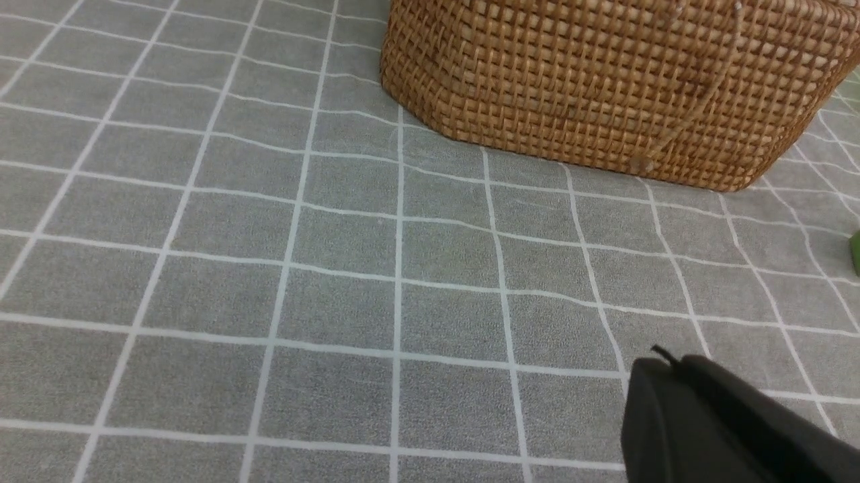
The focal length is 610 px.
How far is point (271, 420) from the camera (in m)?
0.22
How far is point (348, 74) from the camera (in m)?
0.39
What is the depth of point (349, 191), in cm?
31.6
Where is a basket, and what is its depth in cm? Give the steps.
Location: (605, 81)
Opposite edges: (391, 95), (830, 95)
Span in pixels = 830 - 391 = 439 px
True span ≈ 25.0 cm
Depth = focal length · true span / span in pixels = 610 · 25.0 / 439 = 34.7 cm
